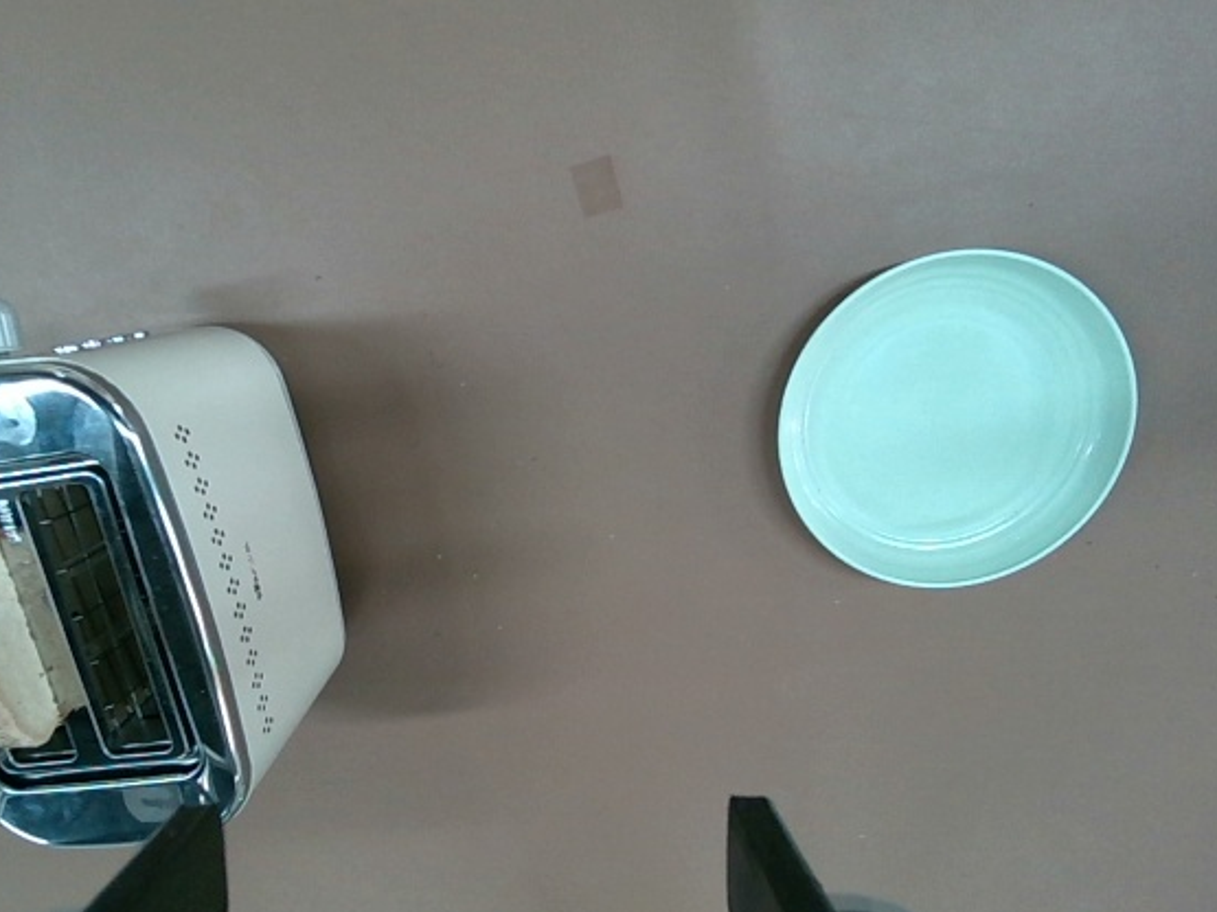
Operator: Is the width of the pale mint-green plate at (959, 406) under 0.1 m? Yes or no?
Robot: No
Operator: Which horizontal direction in the frame leads the pale mint-green plate at (959, 406) to the toaster?
Robot: Left
